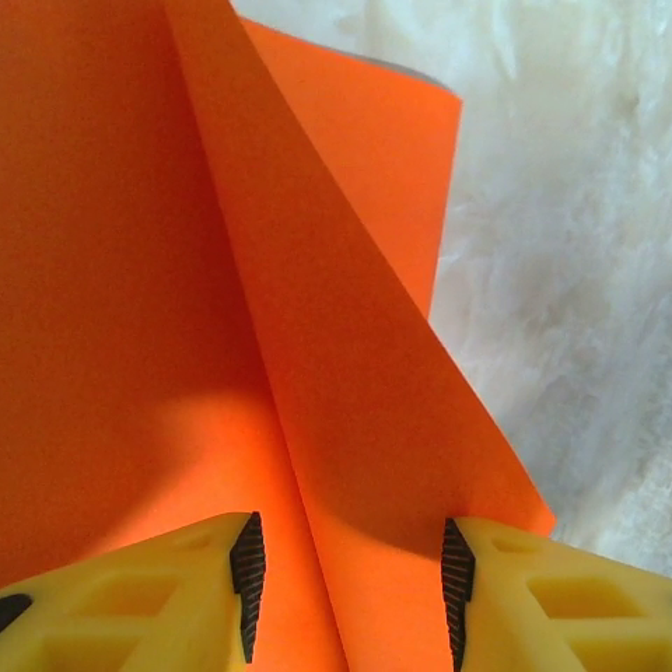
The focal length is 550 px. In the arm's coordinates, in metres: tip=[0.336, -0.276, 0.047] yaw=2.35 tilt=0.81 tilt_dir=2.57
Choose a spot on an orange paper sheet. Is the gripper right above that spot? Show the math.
Orange paper sheet: at (210, 189)
Going straight down, the gripper lands at: (311, 515)
Gap right in the picture ≈ -0.005 m
Gap up in the picture ≈ 0.058 m
Picture right, in the arm's axes = (cos(yaw), sin(yaw)) = (cos(2.35), sin(2.35)) = (-0.703, 0.711)
Picture up, in the arm's axes = (-sin(yaw), cos(yaw)) = (-0.711, -0.703)
Move = gap right × picture right + gap up × picture up = -0.005 × (-0.703, 0.711) + 0.058 × (-0.711, -0.703) = (-0.038, -0.044) m
Target = tip + move = (0.336, -0.276) + (-0.038, -0.044) = (0.298, -0.320) m
Distance to move = √((-0.038)² + (-0.044)²) = 0.058 m
Lined up (within 0.02 m)? 0.058 ≥ 0.02, so no
